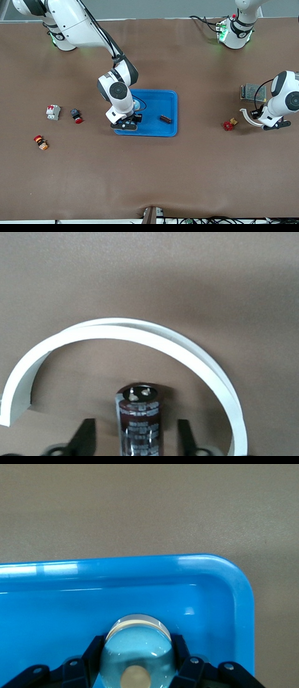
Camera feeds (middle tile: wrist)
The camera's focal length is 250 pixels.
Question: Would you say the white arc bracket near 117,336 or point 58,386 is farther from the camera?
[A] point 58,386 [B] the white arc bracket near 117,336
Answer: [A] point 58,386

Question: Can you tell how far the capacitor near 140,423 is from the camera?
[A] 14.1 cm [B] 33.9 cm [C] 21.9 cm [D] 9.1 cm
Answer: [A] 14.1 cm

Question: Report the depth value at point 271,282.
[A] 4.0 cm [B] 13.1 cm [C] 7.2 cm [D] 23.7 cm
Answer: [B] 13.1 cm

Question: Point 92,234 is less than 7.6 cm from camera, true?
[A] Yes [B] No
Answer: [B] No

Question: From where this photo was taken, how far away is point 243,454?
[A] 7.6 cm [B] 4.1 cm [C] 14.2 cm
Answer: [C] 14.2 cm

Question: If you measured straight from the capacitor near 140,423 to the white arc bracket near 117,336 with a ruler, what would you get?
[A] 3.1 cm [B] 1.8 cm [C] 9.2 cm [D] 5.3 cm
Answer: [D] 5.3 cm

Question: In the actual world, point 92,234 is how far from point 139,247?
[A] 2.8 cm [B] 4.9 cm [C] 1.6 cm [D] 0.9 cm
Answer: [A] 2.8 cm

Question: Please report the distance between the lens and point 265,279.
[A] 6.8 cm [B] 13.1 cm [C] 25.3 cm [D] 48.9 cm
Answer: [B] 13.1 cm

